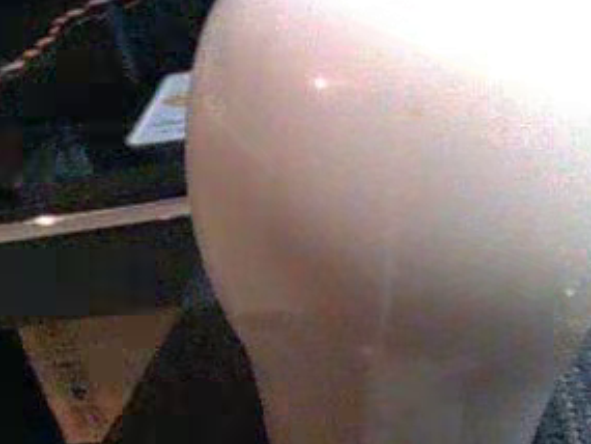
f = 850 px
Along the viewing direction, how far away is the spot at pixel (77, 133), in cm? 48.9 cm.
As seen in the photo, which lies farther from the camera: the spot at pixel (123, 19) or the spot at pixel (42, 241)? The spot at pixel (123, 19).
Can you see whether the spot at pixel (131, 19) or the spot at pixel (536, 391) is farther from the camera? The spot at pixel (131, 19).
